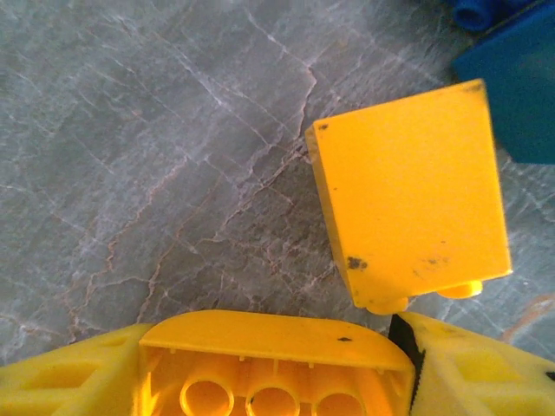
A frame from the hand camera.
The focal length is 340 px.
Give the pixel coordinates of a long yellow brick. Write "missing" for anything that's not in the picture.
(260, 334)

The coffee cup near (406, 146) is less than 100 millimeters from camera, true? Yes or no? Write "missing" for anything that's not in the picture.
missing

